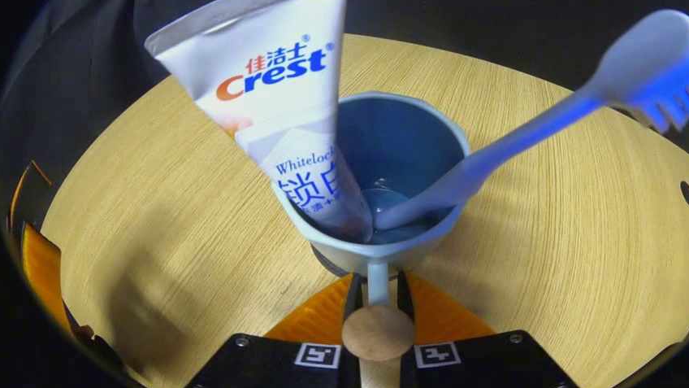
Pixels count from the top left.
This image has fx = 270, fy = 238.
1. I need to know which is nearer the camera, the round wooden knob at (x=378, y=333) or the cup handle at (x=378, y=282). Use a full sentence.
Of the round wooden knob at (x=378, y=333) and the cup handle at (x=378, y=282), the lower depth value goes to the round wooden knob.
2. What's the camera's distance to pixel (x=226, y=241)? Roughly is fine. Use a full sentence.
The depth of pixel (x=226, y=241) is 205 millimeters.
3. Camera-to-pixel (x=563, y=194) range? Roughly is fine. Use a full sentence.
The camera is separated from pixel (x=563, y=194) by 169 millimeters.
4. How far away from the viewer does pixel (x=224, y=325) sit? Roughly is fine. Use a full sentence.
The camera's distance to pixel (x=224, y=325) comes out to 168 millimeters.
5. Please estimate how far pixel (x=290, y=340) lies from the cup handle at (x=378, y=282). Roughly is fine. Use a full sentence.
Going straight from pixel (x=290, y=340) to the cup handle at (x=378, y=282) covers 44 millimeters.
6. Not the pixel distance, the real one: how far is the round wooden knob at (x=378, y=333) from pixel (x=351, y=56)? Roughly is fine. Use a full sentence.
From the round wooden knob at (x=378, y=333) to pixel (x=351, y=56) it is 362 millimeters.
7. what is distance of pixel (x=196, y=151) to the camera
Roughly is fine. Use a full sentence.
Pixel (x=196, y=151) sits 265 millimeters from the camera.
